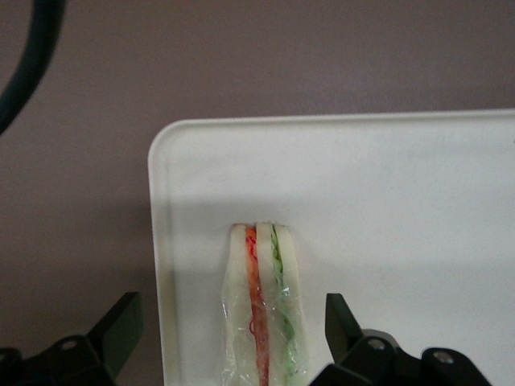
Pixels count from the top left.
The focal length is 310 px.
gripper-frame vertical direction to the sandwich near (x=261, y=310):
Down.
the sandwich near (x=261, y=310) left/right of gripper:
Right.
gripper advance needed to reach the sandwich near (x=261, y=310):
43 mm.
